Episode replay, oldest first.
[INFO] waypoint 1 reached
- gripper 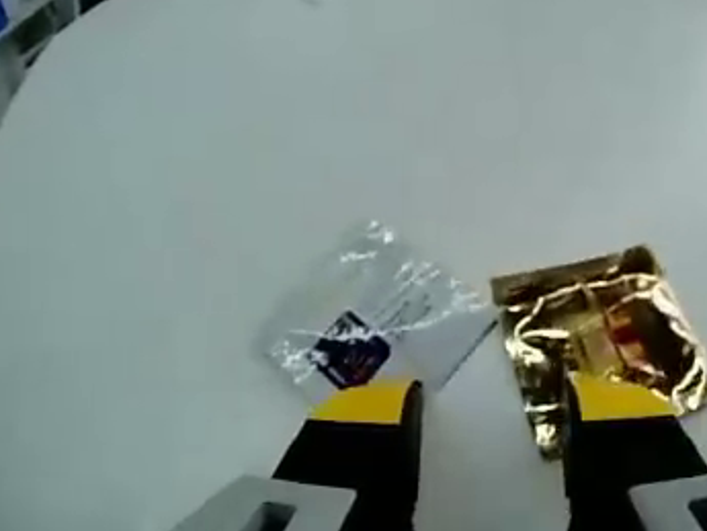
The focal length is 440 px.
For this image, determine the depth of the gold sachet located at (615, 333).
4.6 inches.
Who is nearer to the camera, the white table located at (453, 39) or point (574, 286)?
Point (574, 286).
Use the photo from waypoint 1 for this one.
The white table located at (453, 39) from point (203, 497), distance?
10.5 inches.
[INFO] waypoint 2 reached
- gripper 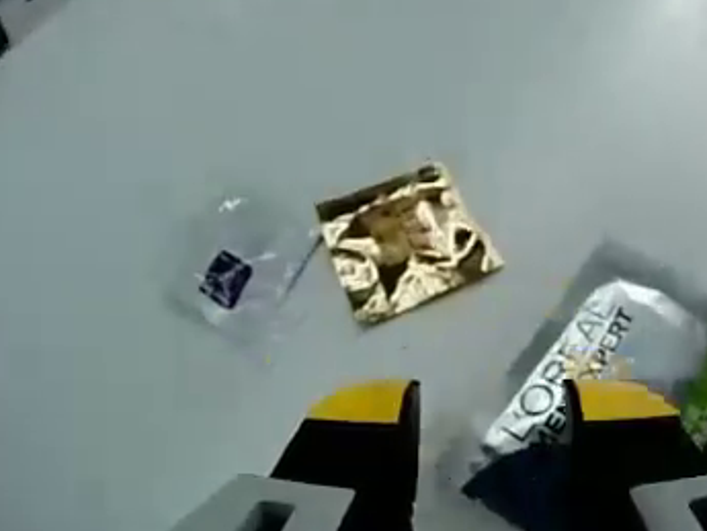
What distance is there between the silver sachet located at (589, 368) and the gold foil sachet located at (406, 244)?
3.5 inches.
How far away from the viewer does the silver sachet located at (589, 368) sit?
5.4 inches.
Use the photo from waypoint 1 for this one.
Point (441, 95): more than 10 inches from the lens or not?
No.
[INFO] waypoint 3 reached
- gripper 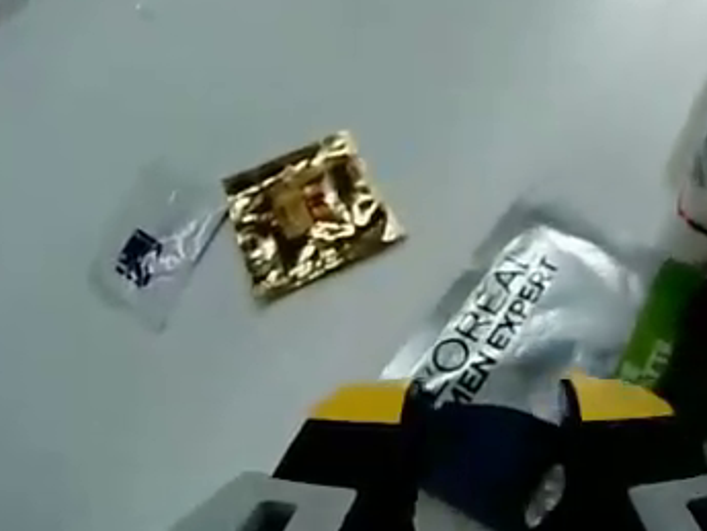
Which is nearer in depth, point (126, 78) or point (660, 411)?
Point (660, 411).
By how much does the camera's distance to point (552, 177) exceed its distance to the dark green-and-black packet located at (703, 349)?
2.0 inches.
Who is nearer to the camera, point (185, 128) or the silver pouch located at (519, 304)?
The silver pouch located at (519, 304).
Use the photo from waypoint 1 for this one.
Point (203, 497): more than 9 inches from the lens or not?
No.
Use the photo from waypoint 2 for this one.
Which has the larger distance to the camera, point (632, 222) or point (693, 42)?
Point (693, 42).
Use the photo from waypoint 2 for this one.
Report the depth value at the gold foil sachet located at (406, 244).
7.2 inches.
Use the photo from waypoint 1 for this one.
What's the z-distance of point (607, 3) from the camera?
9.1 inches.
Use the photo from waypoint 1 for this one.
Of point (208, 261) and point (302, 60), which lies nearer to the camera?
Point (208, 261).
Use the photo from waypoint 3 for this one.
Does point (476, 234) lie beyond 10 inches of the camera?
No.
